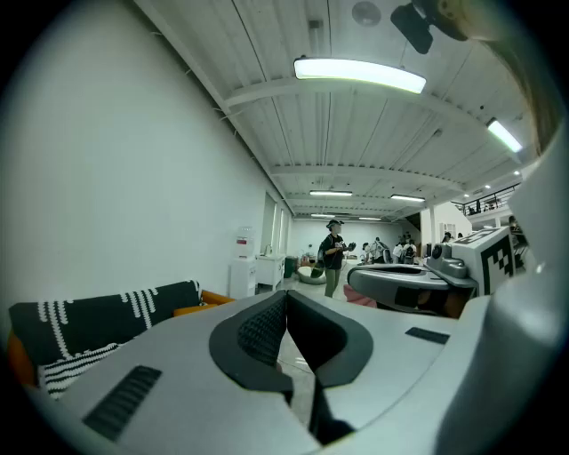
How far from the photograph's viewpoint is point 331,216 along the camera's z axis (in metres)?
5.450

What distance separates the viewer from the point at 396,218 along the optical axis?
15.997 feet

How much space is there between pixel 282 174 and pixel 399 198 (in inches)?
147.21

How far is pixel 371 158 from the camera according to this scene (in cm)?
251.6

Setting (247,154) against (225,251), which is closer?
(225,251)

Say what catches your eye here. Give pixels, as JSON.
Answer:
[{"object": "throw", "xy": [99, 322]}, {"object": "point", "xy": [286, 296]}]

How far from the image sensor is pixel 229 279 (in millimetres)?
2083

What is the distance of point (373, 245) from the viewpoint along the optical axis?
3.172 meters

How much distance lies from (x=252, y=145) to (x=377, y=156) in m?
2.609

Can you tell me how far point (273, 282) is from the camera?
3.053 metres

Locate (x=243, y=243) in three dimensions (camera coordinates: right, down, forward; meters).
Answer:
(-0.646, 0.279, 2.023)

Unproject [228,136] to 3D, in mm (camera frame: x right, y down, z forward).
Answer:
(-903, -1428, 1815)

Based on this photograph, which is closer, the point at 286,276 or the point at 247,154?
the point at 247,154

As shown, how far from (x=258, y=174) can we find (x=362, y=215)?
451.8 cm

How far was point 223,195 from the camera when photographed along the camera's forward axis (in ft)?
6.202

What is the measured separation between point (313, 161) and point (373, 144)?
1371 millimetres

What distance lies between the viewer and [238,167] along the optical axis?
2249 millimetres

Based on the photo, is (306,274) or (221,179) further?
(306,274)
